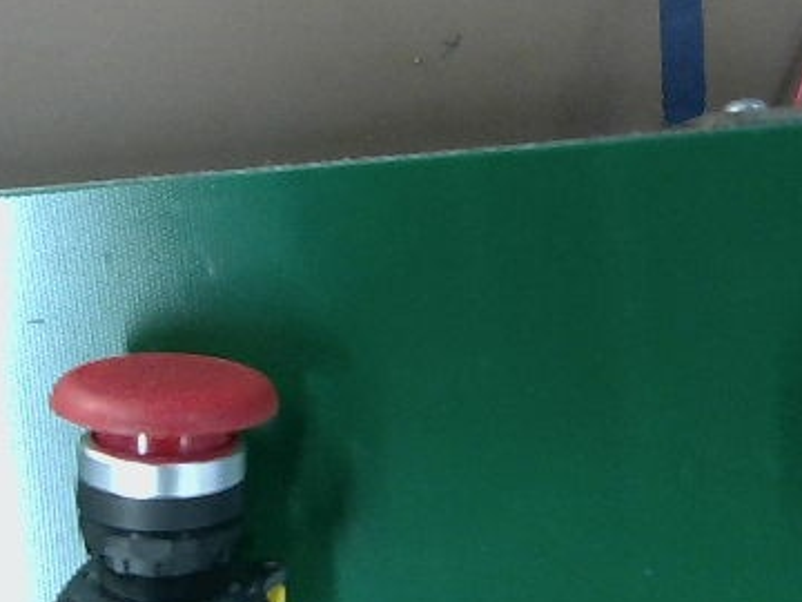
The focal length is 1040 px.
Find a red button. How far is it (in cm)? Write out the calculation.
Pixel: (152, 393)
Edge pixels: (52, 394), (275, 394)
Size in the image = 275 − 52 = 223 px
Physical size ≈ 4.0 cm
Distance = focal length × physical size ÷ size in the image = 1040 × 4.0 ÷ 223 = 18.7 cm
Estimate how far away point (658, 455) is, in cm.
19.0
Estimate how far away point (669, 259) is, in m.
0.188
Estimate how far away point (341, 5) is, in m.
0.263
